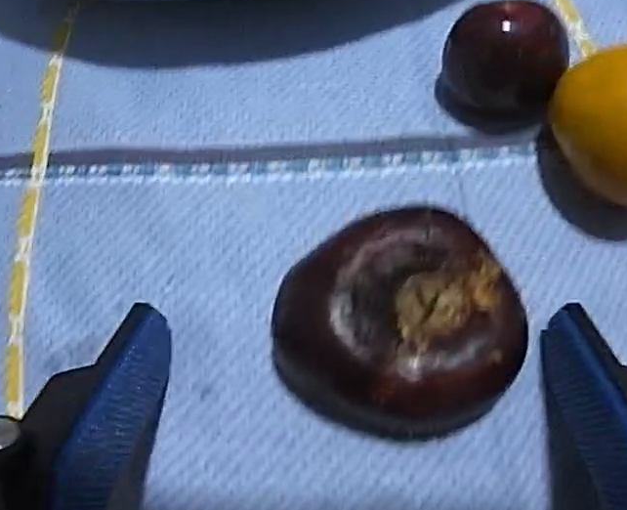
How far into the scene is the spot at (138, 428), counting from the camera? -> 10.3 cm.
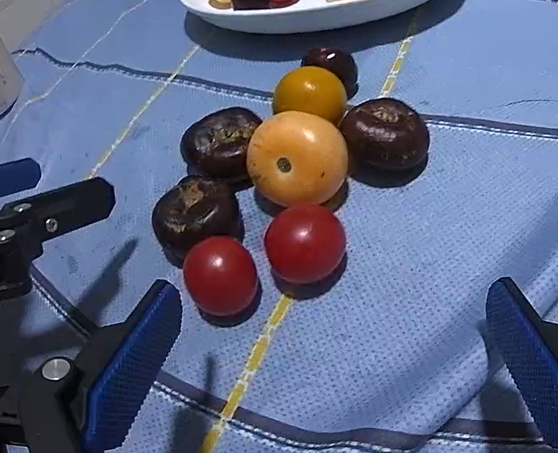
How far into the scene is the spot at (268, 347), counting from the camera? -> 15.7 cm.
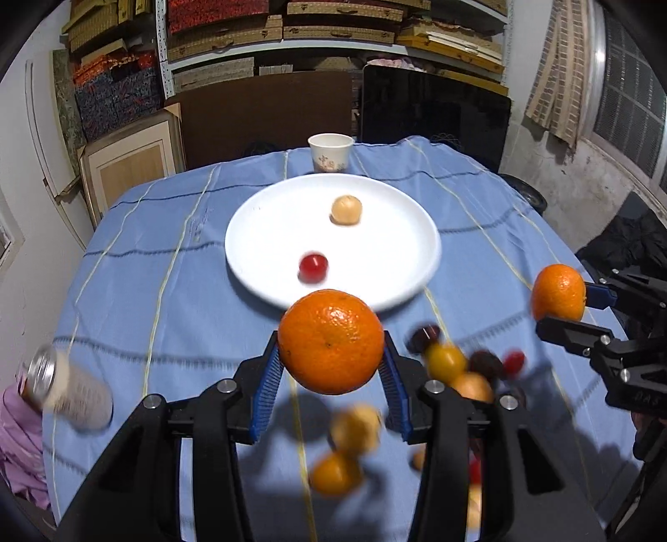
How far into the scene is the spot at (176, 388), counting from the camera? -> 19.6 cm.
